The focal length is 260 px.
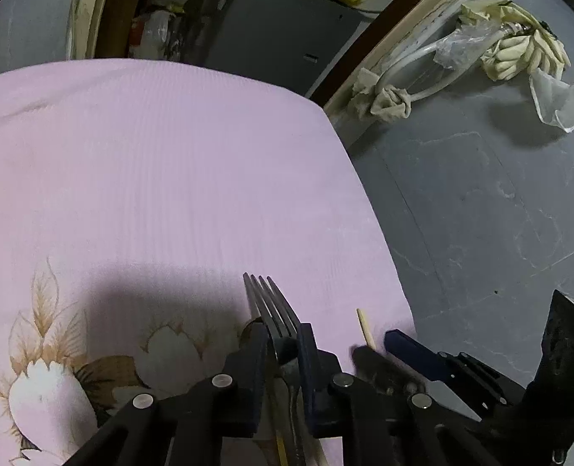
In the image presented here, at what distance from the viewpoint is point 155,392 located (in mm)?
87

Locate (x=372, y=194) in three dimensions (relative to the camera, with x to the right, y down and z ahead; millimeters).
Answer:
(265, -123, 774)

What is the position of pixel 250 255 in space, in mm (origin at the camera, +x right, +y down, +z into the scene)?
(-22, 13, 150)

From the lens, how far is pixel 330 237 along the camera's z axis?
19.5 cm

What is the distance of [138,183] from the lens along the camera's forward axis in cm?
13.2

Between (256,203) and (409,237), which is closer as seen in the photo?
(256,203)

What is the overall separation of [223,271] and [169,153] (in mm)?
88

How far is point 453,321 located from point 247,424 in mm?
661

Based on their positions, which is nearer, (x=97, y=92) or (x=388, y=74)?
(x=97, y=92)

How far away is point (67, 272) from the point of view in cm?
9.0

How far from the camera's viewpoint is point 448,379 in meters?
0.132

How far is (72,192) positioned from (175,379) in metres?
0.115

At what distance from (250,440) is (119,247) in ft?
0.385

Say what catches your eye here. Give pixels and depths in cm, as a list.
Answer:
- pink flowered cloth (138, 174): 13.4 cm
- metal fork (271, 304): 13.9 cm

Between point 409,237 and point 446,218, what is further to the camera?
point 409,237

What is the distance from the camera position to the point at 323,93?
2.420ft

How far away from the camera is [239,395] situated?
6.7 centimetres

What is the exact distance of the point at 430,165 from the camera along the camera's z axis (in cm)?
59.7
